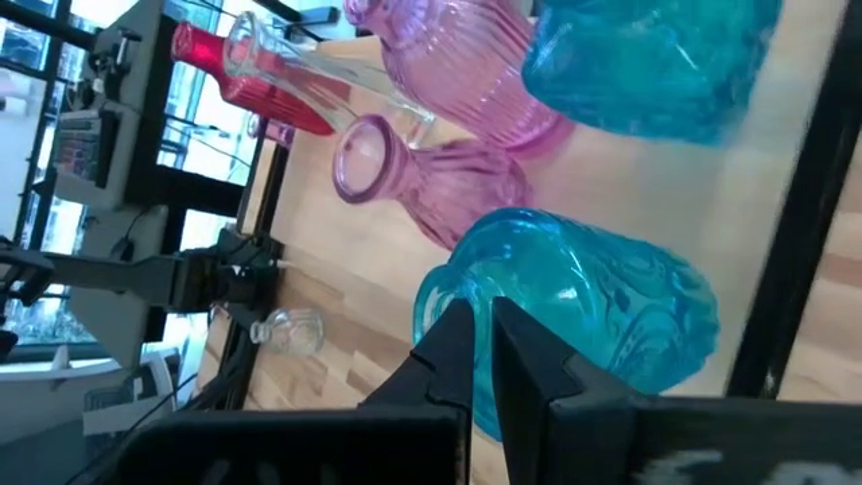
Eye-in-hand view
- From the camera's view, is the blue vase located at (609, 290) to the left of my hand? Yes or no?
= no
- As the image shows it, is the wider ribbed pink-purple jar-shaped vase located at (453, 41) left or right of the blue vase located at (609, 290)?
= left
- On the screen, which way vertically is the blue vase located at (609, 290) from the wider ribbed pink-purple jar-shaped vase located at (453, 41)? Up or down?
= down
